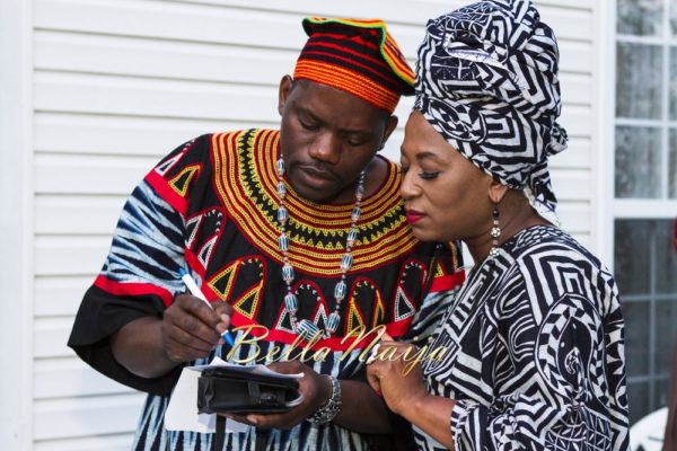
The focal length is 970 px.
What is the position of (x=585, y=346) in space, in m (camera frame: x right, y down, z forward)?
(0.51, 0.25, 2.01)

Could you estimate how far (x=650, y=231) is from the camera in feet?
18.8

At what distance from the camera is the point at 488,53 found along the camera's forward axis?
2174mm

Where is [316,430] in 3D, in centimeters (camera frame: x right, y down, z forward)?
(-6, 53, 254)

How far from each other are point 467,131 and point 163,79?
95.9 inches

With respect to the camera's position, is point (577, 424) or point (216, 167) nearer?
point (577, 424)

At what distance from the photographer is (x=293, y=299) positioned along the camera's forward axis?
2.50m

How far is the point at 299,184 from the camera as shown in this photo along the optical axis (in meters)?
2.54

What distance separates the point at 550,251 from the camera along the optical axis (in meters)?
2.10

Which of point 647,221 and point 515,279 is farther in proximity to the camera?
point 647,221

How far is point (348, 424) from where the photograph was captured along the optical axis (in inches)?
96.9

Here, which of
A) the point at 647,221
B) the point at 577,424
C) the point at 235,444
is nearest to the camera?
the point at 577,424

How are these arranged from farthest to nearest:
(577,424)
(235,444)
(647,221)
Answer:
(647,221) → (235,444) → (577,424)

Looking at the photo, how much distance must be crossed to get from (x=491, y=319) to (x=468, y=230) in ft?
0.84

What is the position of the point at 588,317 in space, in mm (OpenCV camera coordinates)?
(516, 190, 2008)

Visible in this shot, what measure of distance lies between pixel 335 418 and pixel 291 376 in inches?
11.8

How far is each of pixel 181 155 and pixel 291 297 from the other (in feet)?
1.56

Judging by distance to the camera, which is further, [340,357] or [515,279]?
[340,357]

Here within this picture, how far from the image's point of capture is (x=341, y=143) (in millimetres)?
2504

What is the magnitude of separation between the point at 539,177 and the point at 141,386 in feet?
3.75

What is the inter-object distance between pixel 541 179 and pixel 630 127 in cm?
361

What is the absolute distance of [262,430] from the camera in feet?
7.54

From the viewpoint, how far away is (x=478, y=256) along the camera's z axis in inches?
92.7
